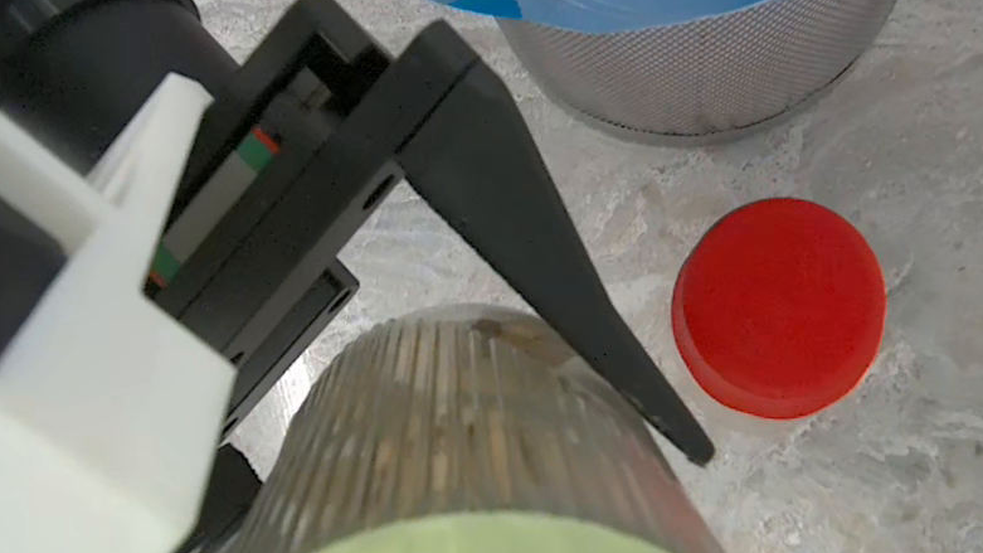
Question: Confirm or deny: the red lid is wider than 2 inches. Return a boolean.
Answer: true

